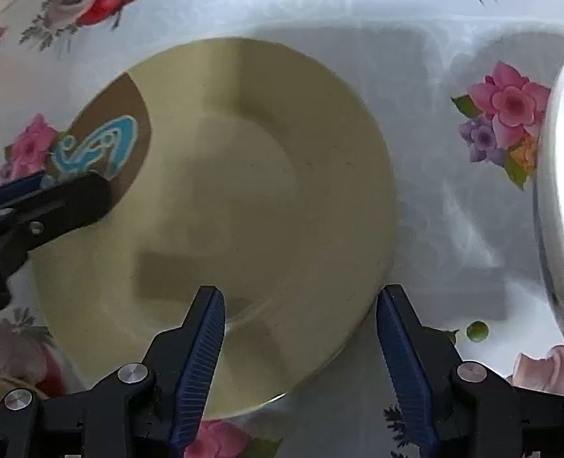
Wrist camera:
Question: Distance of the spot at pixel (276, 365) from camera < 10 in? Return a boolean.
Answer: True

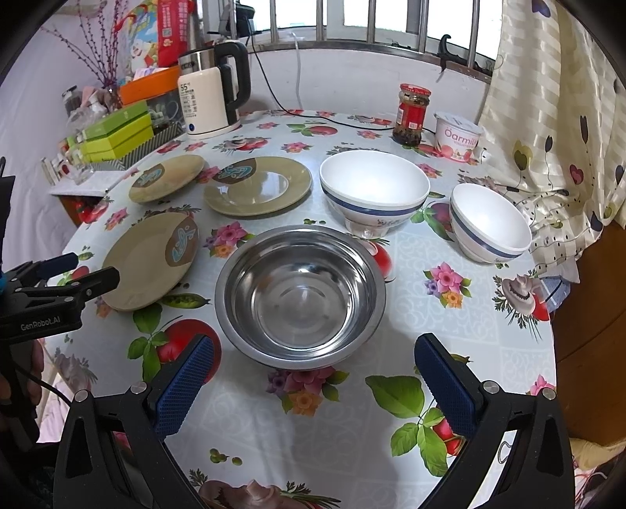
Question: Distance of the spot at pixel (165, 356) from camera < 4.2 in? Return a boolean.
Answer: False

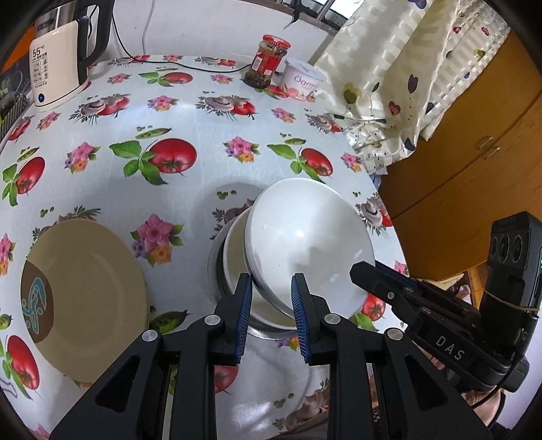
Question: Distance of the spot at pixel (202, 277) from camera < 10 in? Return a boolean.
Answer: True

